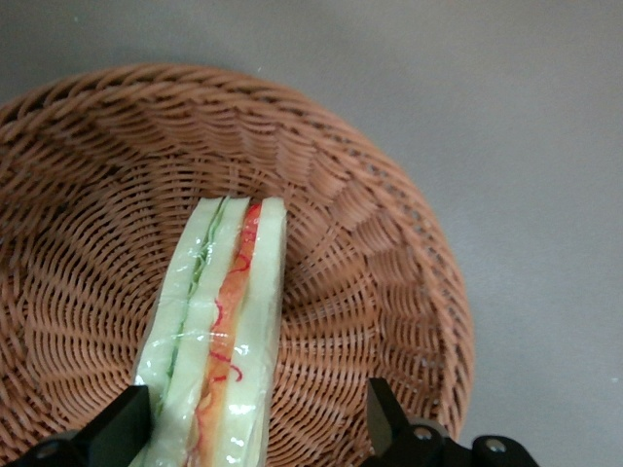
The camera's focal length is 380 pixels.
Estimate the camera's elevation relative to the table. It's 22.9 cm up.
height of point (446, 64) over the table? Its height is 0.0 cm.
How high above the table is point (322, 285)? It's 1.5 cm up.
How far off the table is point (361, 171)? It's 5.8 cm up.
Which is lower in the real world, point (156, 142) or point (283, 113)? It's point (156, 142).
